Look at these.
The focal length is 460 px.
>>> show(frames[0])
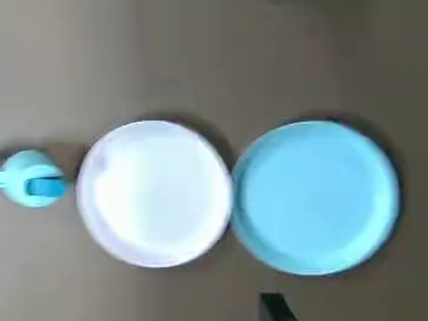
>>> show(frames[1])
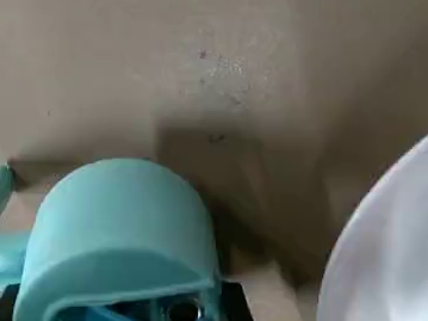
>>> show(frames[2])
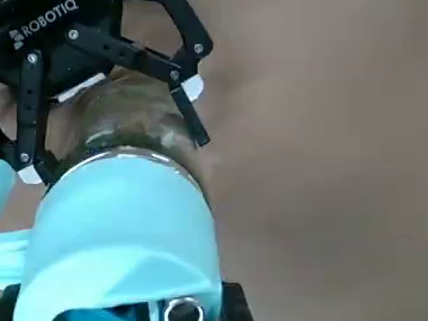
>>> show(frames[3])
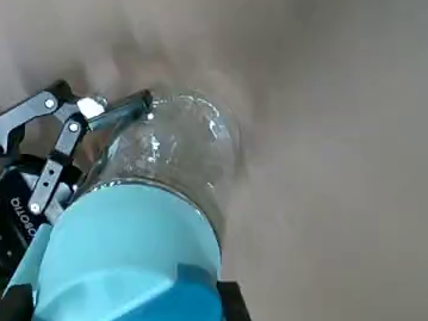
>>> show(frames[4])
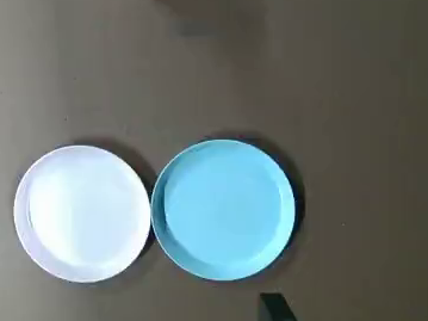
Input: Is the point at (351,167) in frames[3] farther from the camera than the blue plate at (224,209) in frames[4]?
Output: no
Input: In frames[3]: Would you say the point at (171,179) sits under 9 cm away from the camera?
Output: no
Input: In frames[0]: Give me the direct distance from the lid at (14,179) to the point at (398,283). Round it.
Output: 47 cm
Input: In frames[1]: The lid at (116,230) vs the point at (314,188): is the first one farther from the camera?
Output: no
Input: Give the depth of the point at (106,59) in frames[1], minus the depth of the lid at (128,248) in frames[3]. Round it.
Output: 3 cm
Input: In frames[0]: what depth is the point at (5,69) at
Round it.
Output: 55 cm
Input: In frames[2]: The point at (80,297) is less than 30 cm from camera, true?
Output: yes
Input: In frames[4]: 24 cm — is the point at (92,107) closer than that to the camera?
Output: no
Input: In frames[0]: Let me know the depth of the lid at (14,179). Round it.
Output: 51 cm
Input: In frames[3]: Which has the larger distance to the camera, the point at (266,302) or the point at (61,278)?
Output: the point at (266,302)
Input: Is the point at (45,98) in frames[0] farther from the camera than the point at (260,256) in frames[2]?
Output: yes
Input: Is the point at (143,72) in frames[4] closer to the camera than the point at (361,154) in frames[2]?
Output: no
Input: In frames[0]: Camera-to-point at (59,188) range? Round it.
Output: 52 cm
